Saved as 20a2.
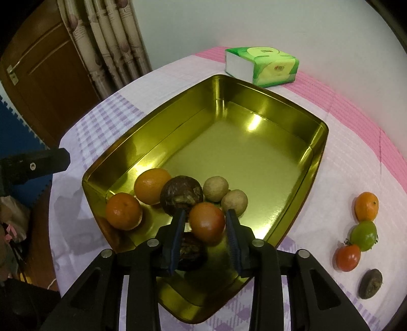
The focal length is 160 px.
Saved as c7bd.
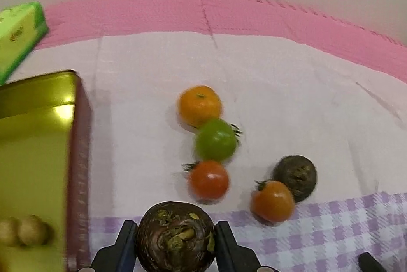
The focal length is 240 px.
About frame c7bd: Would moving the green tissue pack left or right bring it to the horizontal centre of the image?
right
